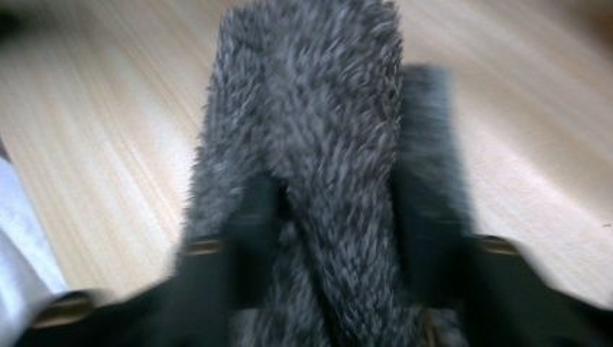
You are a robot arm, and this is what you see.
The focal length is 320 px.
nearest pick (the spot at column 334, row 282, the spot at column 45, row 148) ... the spot at column 334, row 282
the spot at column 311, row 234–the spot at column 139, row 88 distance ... 12.5 centimetres
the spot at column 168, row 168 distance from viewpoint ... 13.7 centimetres
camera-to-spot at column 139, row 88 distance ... 15.4 centimetres
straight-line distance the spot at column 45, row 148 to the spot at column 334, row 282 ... 15.4 centimetres
